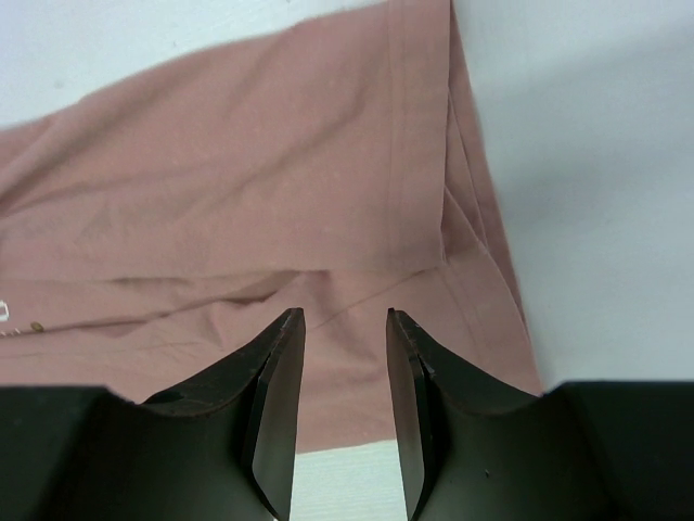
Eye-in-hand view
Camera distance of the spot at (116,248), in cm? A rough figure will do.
approximately 24 cm
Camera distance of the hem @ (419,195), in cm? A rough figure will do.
approximately 21 cm
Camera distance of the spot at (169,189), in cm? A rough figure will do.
approximately 22 cm
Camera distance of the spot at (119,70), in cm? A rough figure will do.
approximately 21 cm
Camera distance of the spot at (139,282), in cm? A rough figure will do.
approximately 24 cm
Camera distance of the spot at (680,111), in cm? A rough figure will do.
approximately 18 cm
